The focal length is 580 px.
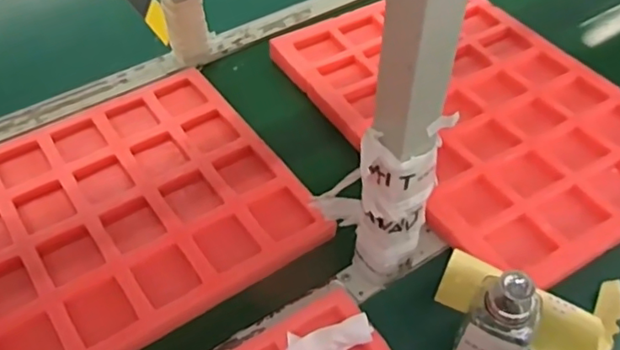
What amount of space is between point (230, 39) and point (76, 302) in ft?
1.513

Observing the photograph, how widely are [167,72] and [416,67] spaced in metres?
0.508

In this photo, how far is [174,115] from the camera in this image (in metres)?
0.735

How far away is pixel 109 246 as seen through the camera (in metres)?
0.597

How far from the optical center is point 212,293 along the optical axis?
57.0 centimetres

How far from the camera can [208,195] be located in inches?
25.39

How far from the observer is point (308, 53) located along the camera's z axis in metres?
0.810

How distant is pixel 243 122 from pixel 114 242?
0.216 m

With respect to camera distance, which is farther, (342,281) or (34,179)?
(34,179)

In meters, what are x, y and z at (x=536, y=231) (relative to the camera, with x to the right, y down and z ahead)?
(0.235, 0.059, 0.598)

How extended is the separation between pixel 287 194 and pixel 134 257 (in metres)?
0.175

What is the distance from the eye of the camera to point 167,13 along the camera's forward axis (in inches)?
30.39

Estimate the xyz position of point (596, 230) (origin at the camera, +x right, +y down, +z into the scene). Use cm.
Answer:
(29.9, 5.8, 59.8)

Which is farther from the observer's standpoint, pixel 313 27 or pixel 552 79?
pixel 313 27

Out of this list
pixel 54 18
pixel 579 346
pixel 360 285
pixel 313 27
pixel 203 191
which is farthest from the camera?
pixel 54 18

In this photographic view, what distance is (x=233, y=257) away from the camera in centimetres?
58.8

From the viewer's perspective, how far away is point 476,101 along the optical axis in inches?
29.21

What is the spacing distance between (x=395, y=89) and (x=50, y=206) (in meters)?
0.421

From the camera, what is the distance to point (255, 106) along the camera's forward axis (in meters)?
0.747

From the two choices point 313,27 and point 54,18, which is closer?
point 313,27

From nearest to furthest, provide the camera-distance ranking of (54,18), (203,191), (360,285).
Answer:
1. (360,285)
2. (203,191)
3. (54,18)

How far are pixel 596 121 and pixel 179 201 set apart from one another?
1.675 feet

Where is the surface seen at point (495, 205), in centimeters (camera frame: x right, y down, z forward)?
(20.1, 3.3, 62.3)
